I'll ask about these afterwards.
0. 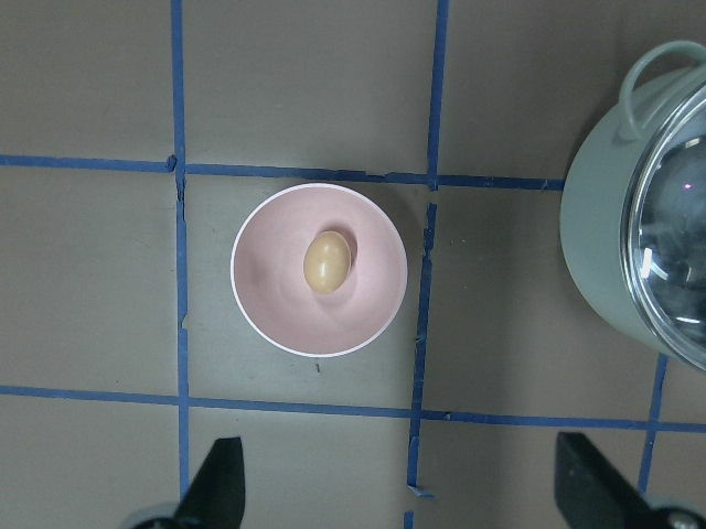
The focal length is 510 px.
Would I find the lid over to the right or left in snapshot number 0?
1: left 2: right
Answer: 2: right
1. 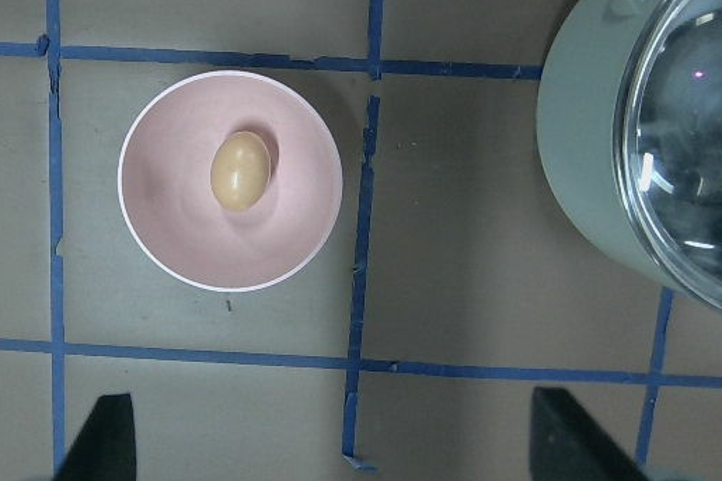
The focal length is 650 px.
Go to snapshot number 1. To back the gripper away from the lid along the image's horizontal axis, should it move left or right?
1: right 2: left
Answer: 2: left
